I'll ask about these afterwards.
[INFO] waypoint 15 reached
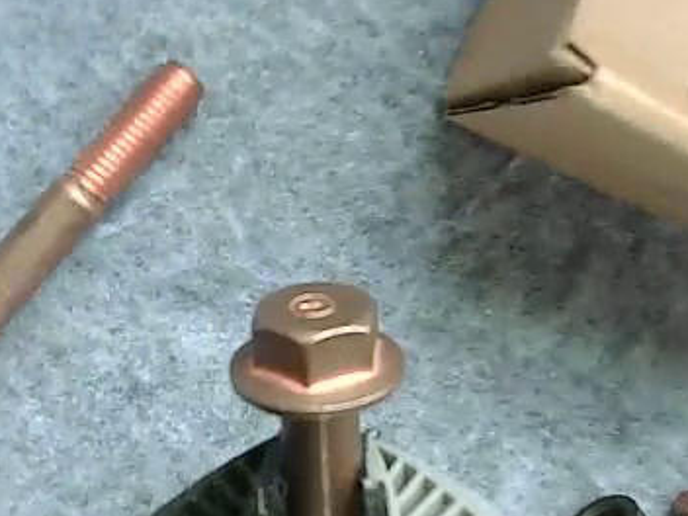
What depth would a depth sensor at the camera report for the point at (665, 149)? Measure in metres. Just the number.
0.131

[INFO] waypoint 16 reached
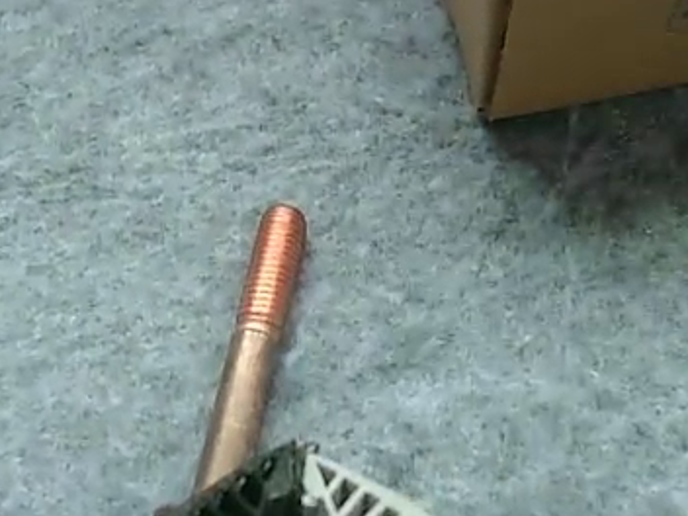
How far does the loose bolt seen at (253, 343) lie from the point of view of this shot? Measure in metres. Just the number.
0.167

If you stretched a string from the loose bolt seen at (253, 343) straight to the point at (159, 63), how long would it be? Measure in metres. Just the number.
0.079

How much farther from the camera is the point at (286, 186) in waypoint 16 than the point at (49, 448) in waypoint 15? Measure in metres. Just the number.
0.029

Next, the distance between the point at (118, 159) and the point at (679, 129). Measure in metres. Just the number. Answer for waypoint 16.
0.122

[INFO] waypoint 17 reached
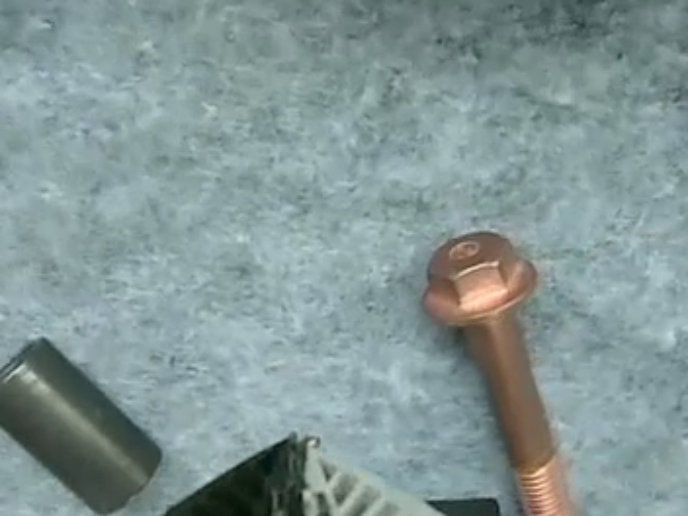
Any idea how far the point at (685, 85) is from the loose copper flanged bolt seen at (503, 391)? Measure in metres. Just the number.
0.061

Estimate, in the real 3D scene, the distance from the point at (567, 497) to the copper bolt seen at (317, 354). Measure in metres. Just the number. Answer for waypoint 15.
0.110

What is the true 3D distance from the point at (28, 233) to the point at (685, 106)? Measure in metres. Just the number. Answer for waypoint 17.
0.119

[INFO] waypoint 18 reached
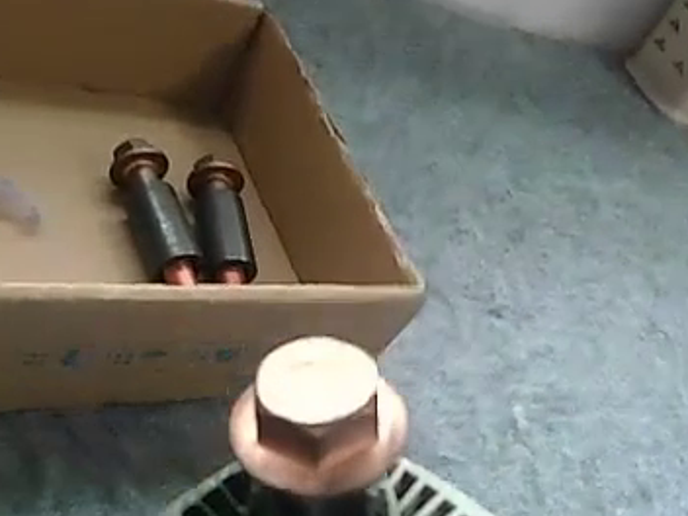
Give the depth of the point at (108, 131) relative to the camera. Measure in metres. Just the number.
0.334

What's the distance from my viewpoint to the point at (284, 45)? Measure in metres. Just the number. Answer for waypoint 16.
0.210

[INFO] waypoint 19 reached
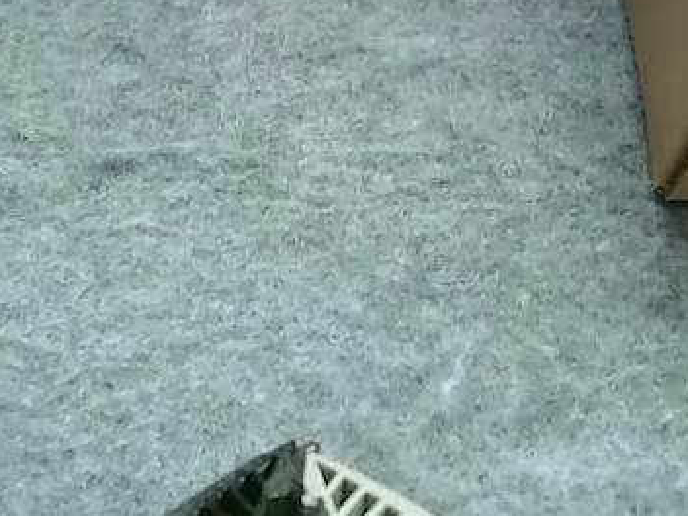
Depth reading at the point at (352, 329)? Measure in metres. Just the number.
0.182

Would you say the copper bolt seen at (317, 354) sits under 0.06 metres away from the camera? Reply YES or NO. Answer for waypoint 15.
NO

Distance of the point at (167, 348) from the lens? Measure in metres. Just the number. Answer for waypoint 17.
0.173

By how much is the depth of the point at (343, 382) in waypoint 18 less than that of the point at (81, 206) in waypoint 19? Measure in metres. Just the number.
0.094

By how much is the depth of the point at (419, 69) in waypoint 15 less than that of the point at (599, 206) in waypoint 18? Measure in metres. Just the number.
0.311

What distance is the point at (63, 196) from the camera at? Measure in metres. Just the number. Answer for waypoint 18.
0.300

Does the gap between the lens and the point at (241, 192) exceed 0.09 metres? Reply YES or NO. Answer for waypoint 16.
YES

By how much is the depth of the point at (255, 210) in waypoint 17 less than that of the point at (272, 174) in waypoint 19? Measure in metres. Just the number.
0.038

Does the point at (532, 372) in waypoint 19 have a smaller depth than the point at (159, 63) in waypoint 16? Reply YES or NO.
YES

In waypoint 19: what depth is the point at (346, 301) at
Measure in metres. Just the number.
0.185

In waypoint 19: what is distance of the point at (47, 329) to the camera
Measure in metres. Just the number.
0.182

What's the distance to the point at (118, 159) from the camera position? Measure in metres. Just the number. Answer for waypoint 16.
0.198

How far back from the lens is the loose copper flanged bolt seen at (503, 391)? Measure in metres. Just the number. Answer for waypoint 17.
0.162

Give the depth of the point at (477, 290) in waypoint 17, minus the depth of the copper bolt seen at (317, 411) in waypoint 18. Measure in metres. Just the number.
0.050

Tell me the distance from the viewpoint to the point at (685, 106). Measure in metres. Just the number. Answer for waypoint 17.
0.152

